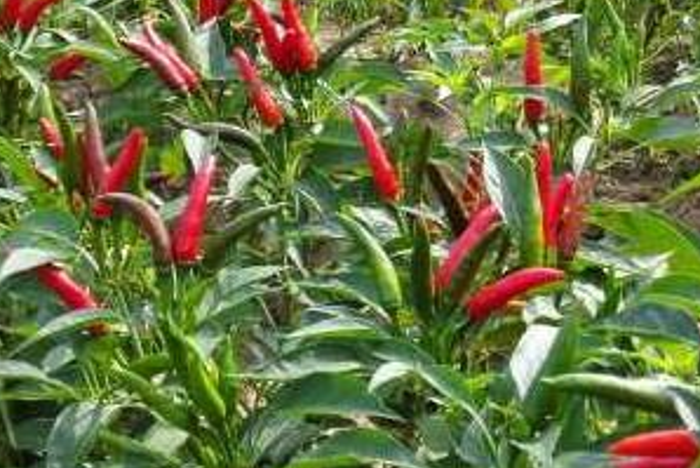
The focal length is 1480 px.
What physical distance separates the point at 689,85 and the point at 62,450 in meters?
1.07

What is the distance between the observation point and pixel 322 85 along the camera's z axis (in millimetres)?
2219

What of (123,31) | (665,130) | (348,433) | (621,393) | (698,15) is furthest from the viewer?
(698,15)

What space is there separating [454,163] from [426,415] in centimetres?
73

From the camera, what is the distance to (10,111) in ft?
8.57

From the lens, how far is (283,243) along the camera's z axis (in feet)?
6.73

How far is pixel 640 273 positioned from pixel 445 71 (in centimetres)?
78

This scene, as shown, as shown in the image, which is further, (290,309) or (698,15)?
(698,15)

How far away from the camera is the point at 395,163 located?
227 centimetres

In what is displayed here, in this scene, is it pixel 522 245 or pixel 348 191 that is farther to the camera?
pixel 348 191

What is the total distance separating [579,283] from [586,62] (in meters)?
0.45

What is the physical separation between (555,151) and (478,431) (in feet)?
3.01

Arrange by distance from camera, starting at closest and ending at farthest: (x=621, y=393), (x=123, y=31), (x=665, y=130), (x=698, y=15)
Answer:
1. (x=621, y=393)
2. (x=665, y=130)
3. (x=123, y=31)
4. (x=698, y=15)

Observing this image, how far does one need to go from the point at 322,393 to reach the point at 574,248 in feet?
1.18

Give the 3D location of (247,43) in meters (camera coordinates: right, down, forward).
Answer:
(-0.19, -0.35, 2.73)

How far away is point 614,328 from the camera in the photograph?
4.72 ft

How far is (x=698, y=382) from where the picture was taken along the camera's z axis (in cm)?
149

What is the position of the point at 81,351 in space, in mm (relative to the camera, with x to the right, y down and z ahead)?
(-326, 142, 1795)

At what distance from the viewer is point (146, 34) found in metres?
2.22

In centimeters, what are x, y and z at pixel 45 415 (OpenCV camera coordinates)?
(-47, 28, 230)

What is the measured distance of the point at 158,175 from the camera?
3.07m

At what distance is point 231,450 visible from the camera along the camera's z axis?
1.71 m

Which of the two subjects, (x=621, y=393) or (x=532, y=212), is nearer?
(x=621, y=393)
